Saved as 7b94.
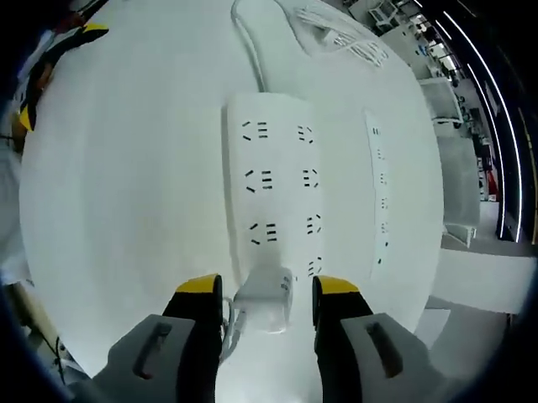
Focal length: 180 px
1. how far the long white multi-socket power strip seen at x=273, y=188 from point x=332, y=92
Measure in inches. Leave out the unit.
7.6
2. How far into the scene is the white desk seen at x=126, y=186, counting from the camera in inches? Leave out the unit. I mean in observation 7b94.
5.2
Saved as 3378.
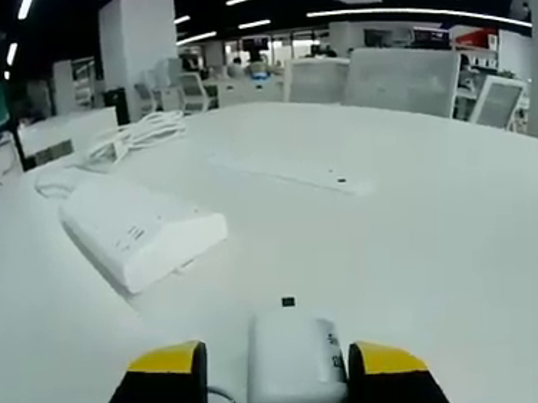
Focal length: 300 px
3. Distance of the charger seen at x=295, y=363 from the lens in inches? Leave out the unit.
3.7
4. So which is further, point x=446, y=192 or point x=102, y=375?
point x=446, y=192
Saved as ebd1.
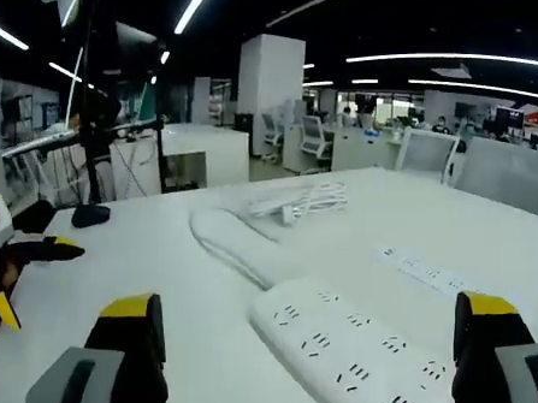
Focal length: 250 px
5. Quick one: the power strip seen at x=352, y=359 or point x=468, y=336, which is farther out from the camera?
power strip seen at x=352, y=359
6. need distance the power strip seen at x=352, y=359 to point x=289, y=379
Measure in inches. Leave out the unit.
2.4
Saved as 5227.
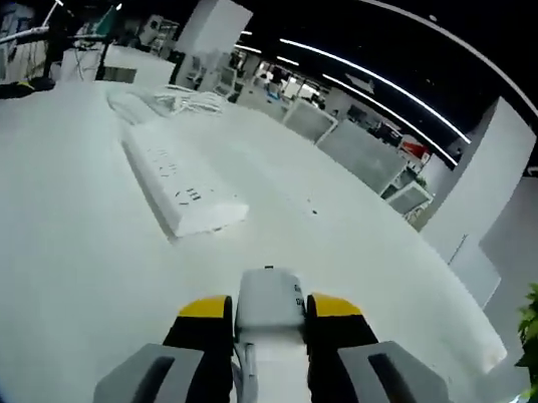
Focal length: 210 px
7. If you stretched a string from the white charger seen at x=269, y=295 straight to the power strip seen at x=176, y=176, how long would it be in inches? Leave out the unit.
6.0
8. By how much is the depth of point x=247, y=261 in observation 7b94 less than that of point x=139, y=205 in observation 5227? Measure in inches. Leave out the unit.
1.5
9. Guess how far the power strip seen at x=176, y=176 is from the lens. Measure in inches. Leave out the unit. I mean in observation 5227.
7.9
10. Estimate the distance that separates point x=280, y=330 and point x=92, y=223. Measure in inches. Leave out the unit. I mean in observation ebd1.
18.1
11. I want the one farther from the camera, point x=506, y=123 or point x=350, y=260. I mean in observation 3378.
point x=506, y=123
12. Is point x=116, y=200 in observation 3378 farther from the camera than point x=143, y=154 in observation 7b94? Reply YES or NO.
YES
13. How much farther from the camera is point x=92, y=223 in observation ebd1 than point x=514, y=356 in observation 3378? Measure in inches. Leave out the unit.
13.5
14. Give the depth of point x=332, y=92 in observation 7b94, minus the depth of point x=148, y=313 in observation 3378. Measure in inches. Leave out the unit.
1.9
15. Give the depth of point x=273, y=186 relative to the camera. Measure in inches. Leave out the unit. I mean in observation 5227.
14.4
